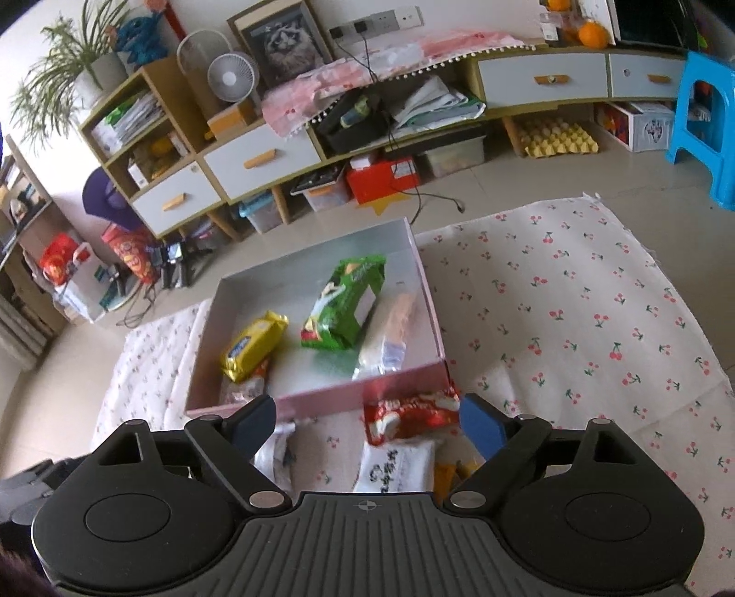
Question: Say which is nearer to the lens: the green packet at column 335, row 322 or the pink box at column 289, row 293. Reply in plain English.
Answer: Weighing the green packet at column 335, row 322 against the pink box at column 289, row 293 for camera distance, the nearer is the green packet.

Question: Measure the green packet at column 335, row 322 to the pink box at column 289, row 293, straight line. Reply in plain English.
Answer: From the green packet at column 335, row 322 to the pink box at column 289, row 293 it is 14 cm.

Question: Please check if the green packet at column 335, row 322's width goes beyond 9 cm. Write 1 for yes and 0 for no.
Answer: 0

